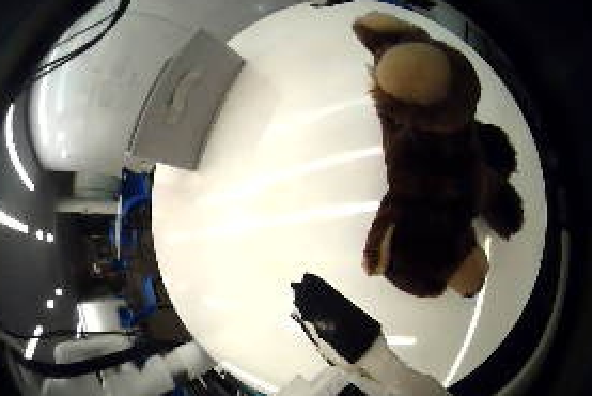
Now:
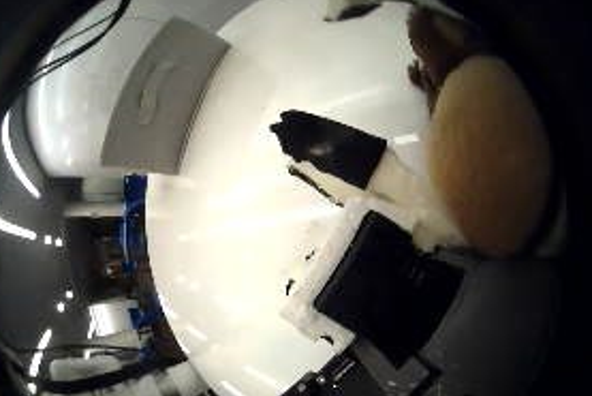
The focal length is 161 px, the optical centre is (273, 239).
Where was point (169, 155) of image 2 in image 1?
[190, 154]
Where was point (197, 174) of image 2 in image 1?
[214, 173]
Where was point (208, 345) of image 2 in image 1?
[220, 315]
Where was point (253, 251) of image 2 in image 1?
[270, 224]
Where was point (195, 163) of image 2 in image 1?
[213, 163]
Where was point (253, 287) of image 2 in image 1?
[269, 251]
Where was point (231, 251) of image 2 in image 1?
[252, 227]
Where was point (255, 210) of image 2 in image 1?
[273, 197]
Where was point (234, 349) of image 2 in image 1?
[248, 310]
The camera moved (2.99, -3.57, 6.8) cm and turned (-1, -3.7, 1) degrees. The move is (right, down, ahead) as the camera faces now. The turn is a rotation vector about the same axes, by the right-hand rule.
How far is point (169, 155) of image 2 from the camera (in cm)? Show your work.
Same point in image 1: (190, 154)
Lens distortion: too large to triangulate
Estimated depth ≈ 26.0 cm
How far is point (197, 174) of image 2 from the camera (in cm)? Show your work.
Same point in image 1: (214, 173)
Lens distortion: too large to triangulate
Estimated depth ≈ 23.3 cm
